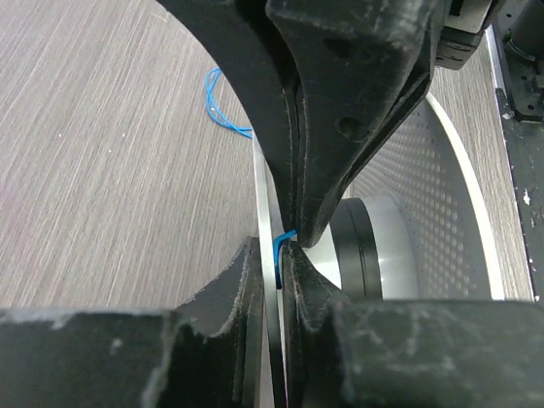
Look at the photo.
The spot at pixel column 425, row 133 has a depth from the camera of 14.8 cm.
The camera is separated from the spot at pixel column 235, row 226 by 32.8 cm.
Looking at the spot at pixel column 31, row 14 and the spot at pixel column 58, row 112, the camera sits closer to the spot at pixel column 58, row 112.
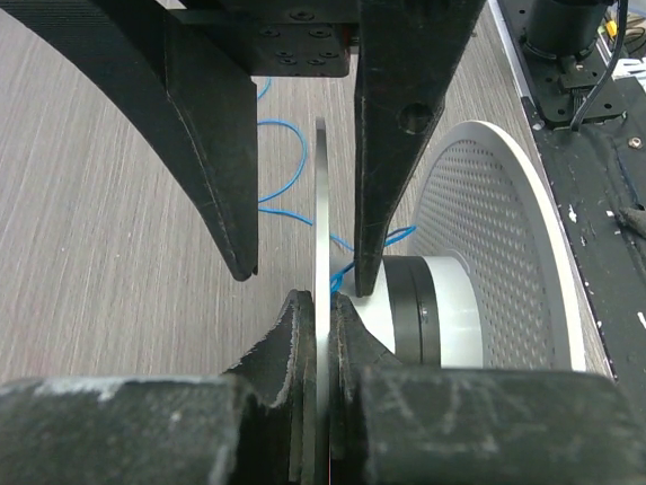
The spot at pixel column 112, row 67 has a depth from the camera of 10.3 cm.
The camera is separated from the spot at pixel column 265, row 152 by 42.7 cm.
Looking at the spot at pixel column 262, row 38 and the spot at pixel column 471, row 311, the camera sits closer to the spot at pixel column 262, row 38.
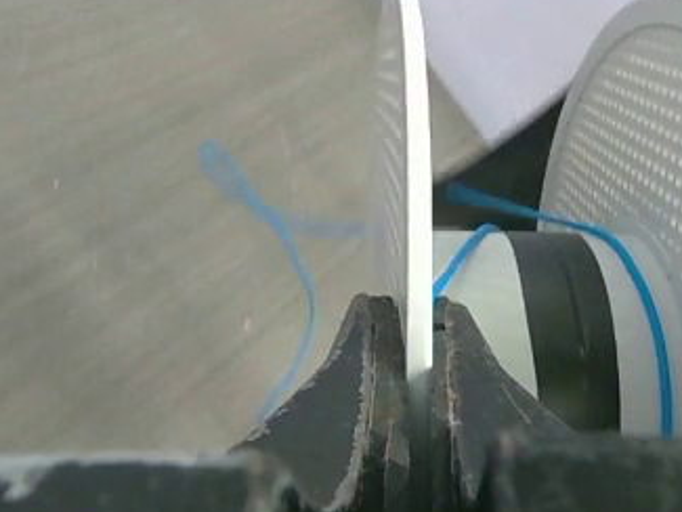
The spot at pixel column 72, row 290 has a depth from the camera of 51.7 cm.
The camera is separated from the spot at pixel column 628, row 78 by 19.9 cm.
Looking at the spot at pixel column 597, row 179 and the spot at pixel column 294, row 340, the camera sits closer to the spot at pixel column 597, row 179.
